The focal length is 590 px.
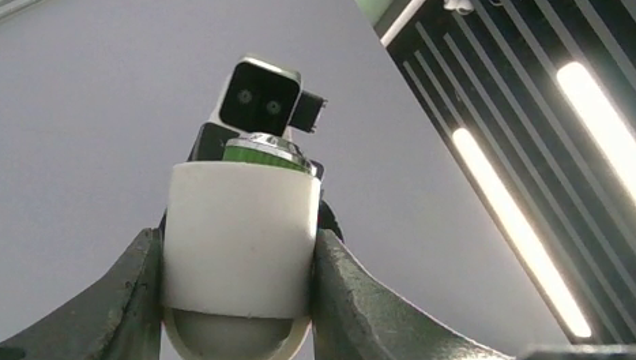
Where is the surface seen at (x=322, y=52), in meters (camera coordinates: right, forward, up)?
(0.004, 1.007, 0.218)

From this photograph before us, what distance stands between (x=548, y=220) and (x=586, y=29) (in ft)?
3.326

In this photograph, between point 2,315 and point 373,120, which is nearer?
point 2,315

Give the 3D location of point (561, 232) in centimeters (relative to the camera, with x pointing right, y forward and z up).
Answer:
(109.8, 279.8, -23.8)

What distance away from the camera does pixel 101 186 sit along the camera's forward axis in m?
0.883

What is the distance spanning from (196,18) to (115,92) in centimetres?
18.7

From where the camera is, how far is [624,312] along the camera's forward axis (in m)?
2.696

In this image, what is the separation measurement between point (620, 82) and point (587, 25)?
227 mm

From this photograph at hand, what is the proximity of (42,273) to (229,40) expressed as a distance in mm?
477

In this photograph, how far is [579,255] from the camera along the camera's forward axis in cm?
277.7

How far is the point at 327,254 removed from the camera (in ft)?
0.410

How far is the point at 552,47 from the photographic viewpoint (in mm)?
2283

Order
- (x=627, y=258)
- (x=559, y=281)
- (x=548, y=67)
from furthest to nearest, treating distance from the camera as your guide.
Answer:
(x=559, y=281) → (x=627, y=258) → (x=548, y=67)

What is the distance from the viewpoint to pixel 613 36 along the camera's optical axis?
1984 millimetres

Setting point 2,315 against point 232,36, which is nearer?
point 2,315

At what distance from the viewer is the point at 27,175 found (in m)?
0.859

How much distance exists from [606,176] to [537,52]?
55.1 centimetres

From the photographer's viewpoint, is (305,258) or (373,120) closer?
(305,258)

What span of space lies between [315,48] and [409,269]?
0.400 m

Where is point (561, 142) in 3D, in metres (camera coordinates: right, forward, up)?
(0.975, 2.481, 0.153)

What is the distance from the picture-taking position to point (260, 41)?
38.84 inches

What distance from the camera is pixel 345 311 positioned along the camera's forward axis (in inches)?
3.77

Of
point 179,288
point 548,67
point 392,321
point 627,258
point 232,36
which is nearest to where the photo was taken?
point 392,321
